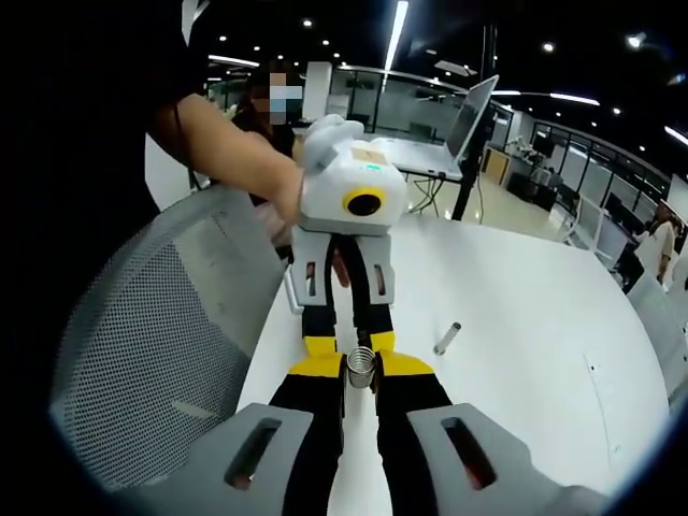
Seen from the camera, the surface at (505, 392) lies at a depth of 21.0 cm.
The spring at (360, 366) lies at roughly 11.4 cm from the camera.
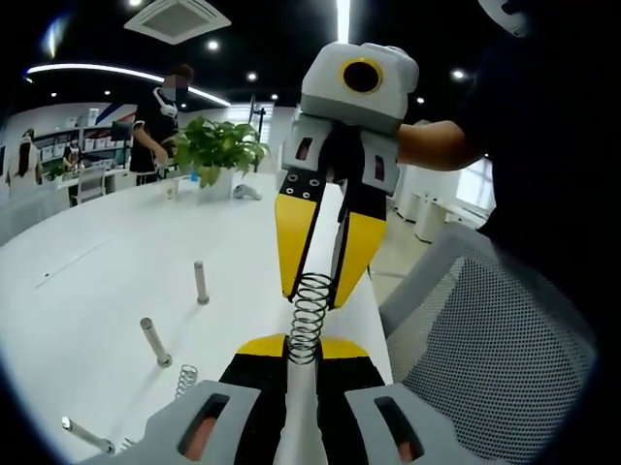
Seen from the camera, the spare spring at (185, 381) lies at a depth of 12.7 cm.
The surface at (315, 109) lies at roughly 12.7 cm from the camera.
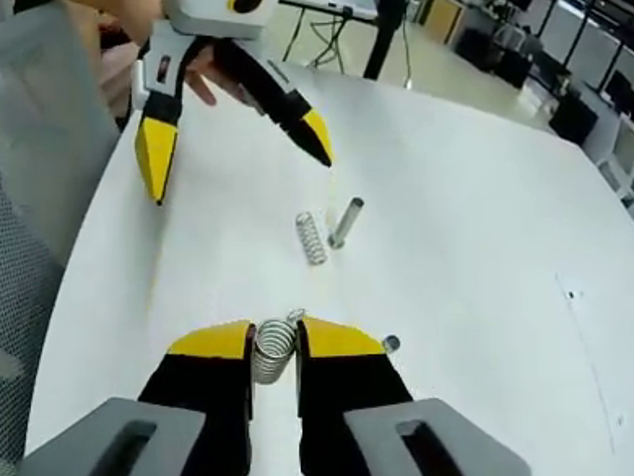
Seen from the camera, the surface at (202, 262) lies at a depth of 27.2 cm.
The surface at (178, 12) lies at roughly 17.9 cm from the camera.
